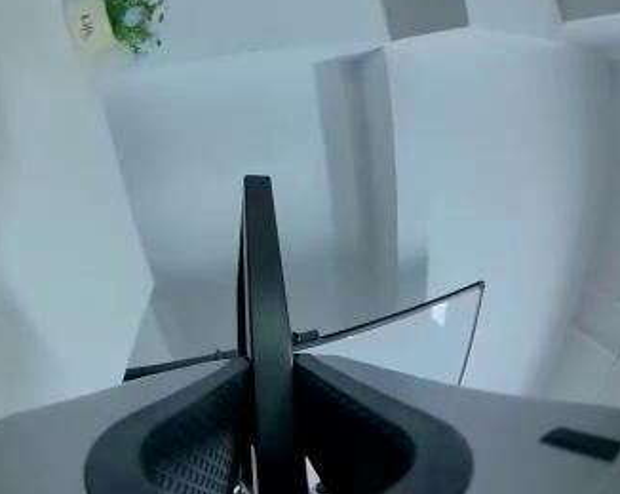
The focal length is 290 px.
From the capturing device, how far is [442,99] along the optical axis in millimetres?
757

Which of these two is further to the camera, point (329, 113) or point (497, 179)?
point (497, 179)

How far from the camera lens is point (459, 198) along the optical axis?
89.8cm

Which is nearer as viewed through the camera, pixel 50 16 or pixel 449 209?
pixel 50 16

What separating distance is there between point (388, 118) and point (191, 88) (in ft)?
1.796

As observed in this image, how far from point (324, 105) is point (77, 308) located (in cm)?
79.1

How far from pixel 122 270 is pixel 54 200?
9.23 inches

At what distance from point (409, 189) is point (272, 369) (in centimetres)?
80.2

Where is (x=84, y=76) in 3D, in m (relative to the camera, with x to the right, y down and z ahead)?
(-0.415, -0.316, 0.379)

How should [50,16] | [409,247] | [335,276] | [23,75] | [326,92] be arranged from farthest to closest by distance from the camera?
[335,276] > [409,247] > [326,92] > [50,16] > [23,75]

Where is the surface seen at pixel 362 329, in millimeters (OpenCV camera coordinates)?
(138, 217, 749)

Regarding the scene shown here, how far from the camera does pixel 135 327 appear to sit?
0.495 m

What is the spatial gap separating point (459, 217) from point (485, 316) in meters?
0.552

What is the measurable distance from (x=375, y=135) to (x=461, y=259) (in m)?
0.536

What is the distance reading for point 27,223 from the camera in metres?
0.227

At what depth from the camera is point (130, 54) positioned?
43.6 cm

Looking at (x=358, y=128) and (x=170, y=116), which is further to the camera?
(x=358, y=128)

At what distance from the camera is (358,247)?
99.8cm

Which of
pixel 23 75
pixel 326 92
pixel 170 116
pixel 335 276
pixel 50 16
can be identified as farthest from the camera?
pixel 335 276

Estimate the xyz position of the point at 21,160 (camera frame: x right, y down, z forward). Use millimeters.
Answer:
(-326, -93, 220)

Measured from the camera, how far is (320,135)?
82.2 cm

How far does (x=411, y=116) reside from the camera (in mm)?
740

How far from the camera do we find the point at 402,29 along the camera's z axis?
591 mm
